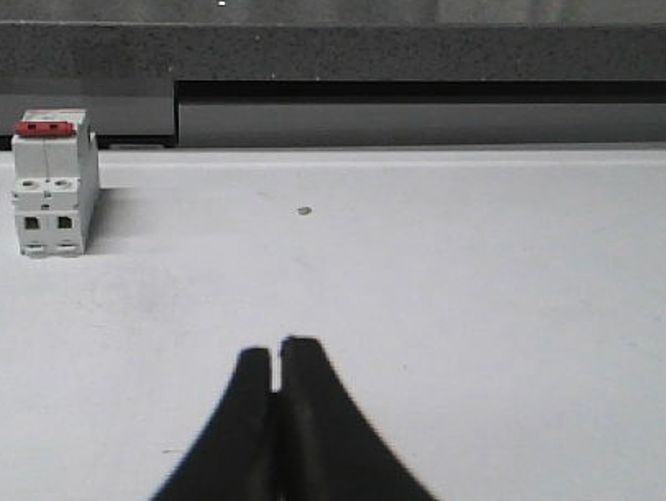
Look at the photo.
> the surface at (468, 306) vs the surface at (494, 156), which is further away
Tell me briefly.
It would be the surface at (494, 156).
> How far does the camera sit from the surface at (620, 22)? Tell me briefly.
About 21.6 inches from the camera.
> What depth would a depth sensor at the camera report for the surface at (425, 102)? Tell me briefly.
That's 23.4 inches.
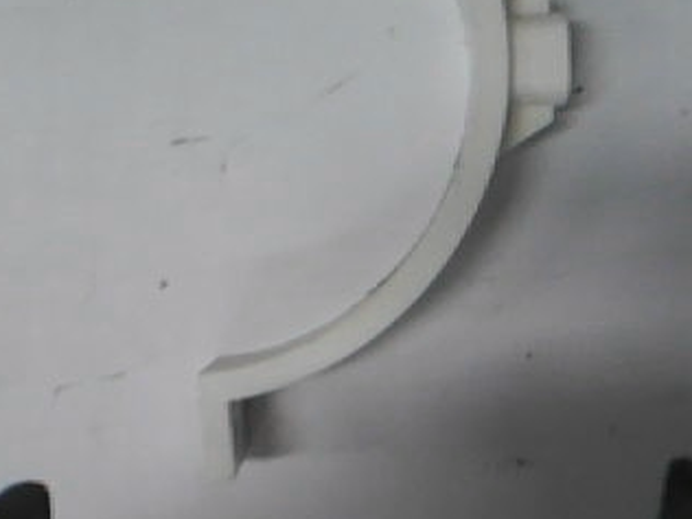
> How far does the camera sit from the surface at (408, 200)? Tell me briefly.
About 8.8 inches from the camera.
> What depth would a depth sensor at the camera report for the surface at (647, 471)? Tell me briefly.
That's 8.7 inches.
